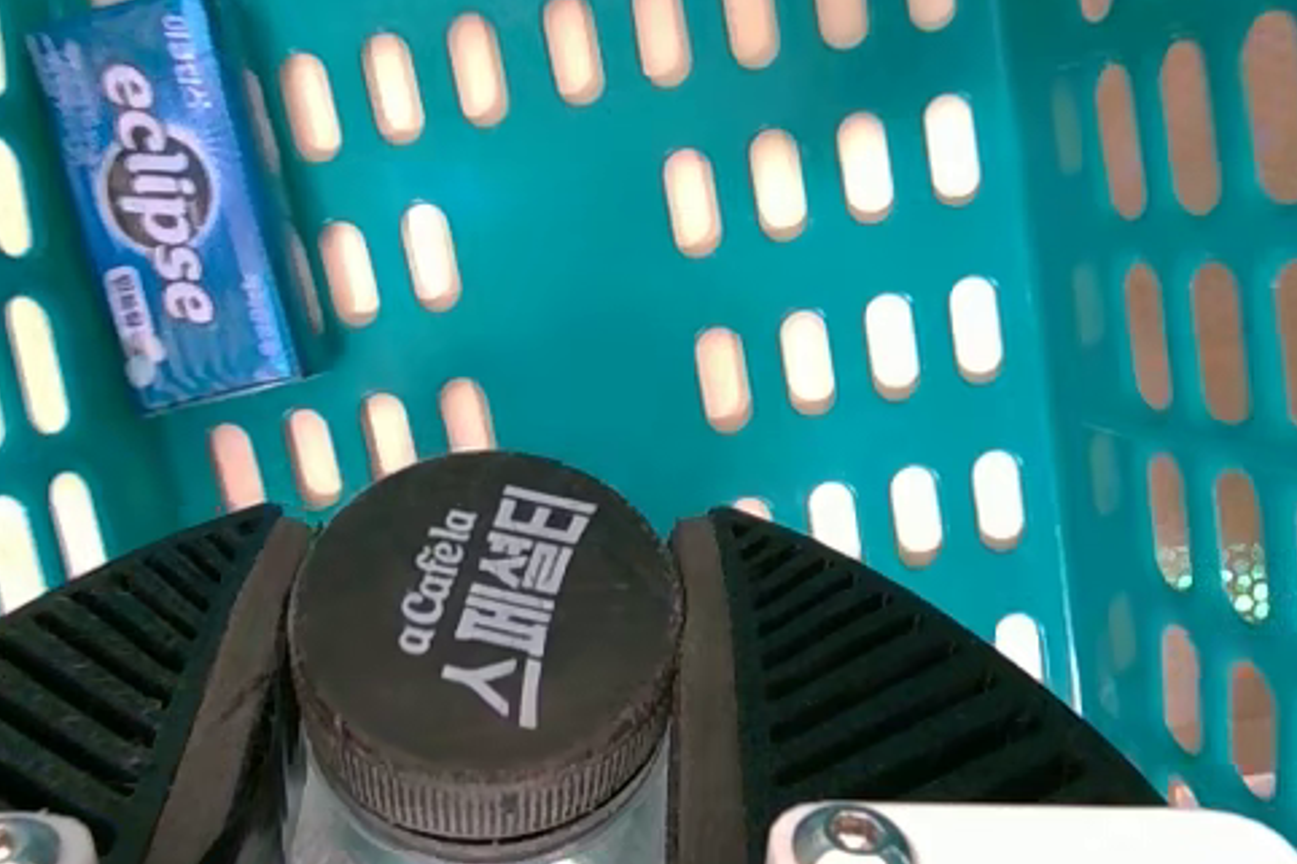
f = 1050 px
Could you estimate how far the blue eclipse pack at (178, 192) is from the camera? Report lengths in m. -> ~0.200 m
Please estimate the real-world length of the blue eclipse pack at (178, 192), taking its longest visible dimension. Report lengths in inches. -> ~3.0 in
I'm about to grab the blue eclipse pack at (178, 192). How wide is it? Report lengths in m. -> ~0.039 m
